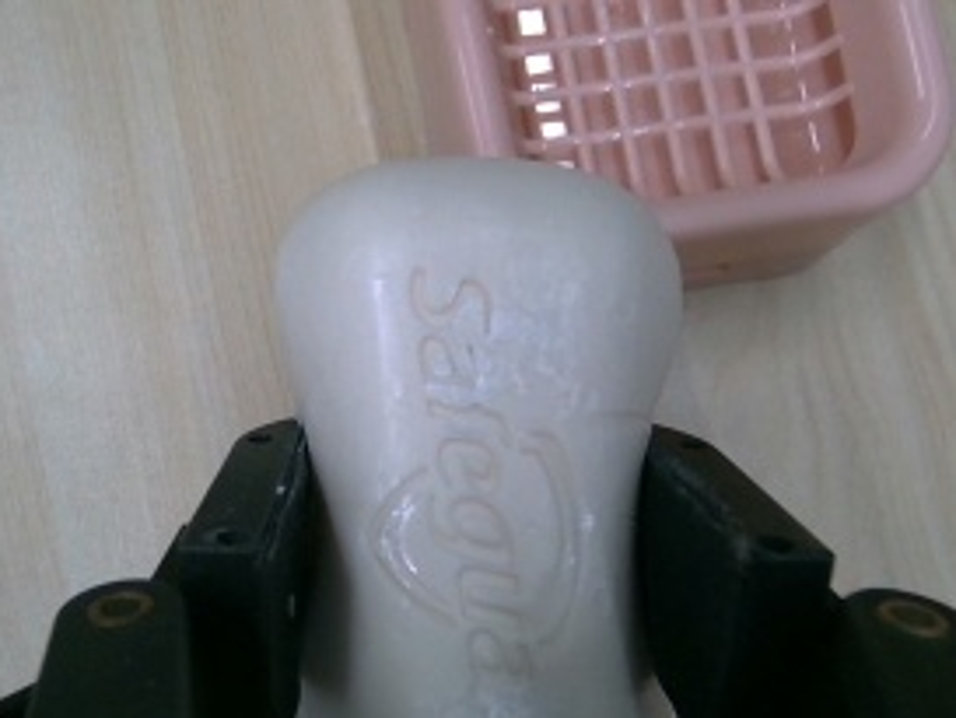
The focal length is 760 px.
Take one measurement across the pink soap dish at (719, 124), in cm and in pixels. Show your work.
Real size ≈ 8.9 cm
Edge pixels: (432, 143), (947, 143)
Size in pixels = 947 - 432 = 515 px
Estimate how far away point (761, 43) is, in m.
0.157
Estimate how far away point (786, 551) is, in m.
0.065
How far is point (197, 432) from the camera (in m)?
0.153
